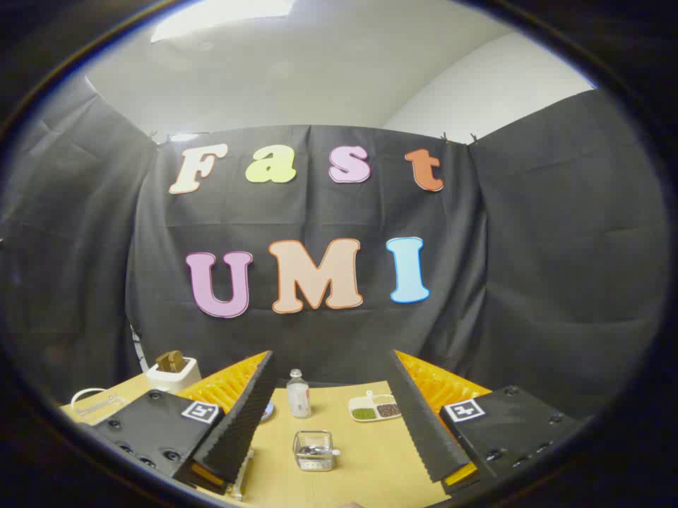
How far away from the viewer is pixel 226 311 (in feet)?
2.84

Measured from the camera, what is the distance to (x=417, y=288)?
0.96 m

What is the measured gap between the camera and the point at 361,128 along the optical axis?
1238 millimetres

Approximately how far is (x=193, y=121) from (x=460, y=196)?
3.31 m

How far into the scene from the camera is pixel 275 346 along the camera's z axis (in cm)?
85.4

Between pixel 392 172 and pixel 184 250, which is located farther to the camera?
pixel 392 172

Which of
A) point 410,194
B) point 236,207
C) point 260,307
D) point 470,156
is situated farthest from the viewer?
point 470,156

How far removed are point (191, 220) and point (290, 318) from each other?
2.353 feet

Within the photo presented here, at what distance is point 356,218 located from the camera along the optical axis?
1.05m

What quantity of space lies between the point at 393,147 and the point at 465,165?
497 millimetres

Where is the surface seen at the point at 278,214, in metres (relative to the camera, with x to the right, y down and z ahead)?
(-0.271, -0.204, 1.005)

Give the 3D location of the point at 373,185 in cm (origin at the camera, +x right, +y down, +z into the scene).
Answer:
(17.2, -39.5, 111.2)

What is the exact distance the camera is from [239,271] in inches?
36.01

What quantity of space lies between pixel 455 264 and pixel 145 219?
1.61 meters

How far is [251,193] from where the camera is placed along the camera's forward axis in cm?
102.1

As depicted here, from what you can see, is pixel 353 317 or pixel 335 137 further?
pixel 335 137

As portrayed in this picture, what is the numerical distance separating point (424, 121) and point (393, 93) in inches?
32.26

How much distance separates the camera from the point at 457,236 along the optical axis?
3.437 feet

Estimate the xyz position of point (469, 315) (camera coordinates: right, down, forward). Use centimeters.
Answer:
(61.6, 32.7, 93.1)

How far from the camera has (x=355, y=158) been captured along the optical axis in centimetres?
115.4

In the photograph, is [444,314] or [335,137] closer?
[444,314]

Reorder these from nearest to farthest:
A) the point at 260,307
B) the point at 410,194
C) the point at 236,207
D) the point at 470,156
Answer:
1. the point at 260,307
2. the point at 236,207
3. the point at 410,194
4. the point at 470,156

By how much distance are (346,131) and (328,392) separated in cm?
152.2
